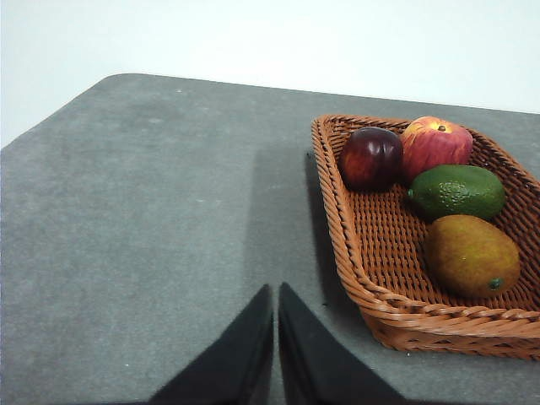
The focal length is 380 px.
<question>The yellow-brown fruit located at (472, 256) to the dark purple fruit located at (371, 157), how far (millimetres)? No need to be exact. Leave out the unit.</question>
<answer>142</answer>
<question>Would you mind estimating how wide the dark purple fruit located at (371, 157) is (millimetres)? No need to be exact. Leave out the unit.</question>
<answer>60</answer>
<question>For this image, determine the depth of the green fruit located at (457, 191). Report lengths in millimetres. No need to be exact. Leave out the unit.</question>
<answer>327</answer>
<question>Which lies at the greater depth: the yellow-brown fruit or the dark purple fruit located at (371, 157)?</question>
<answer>dark purple fruit</answer>
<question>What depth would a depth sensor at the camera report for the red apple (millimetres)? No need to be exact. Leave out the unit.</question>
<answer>366</answer>
